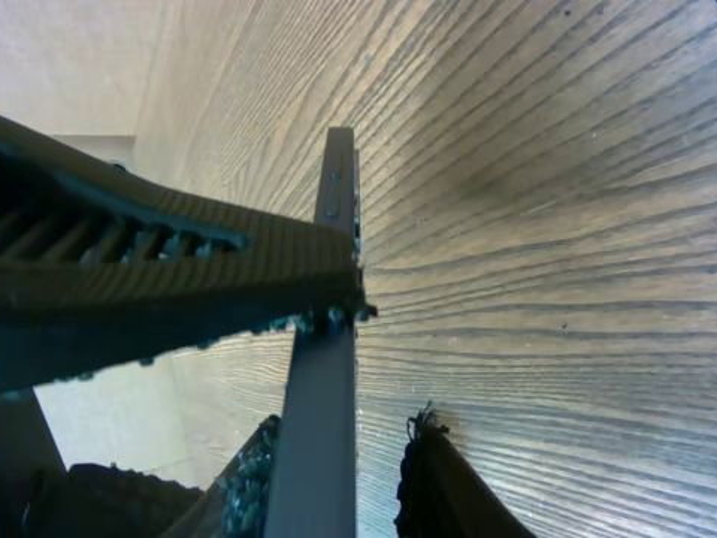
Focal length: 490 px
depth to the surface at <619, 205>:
15 centimetres.
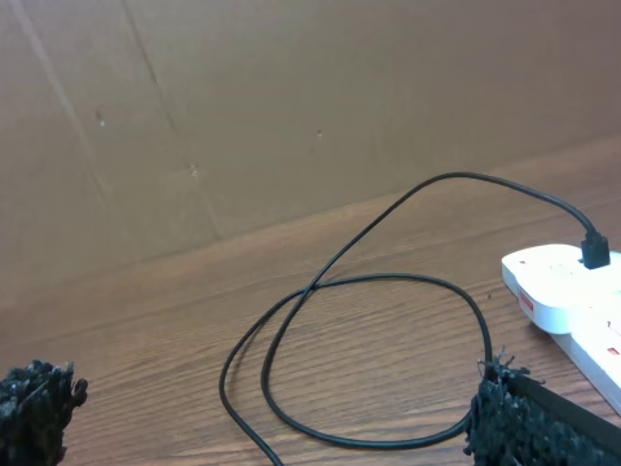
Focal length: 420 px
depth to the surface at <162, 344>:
45 centimetres.
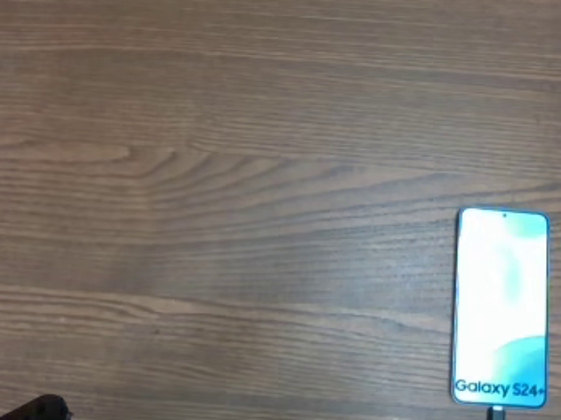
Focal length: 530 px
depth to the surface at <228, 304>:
42 centimetres.
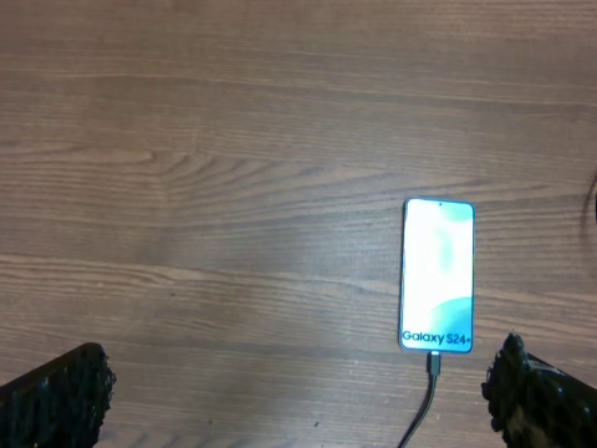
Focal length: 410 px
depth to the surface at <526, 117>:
46 centimetres.
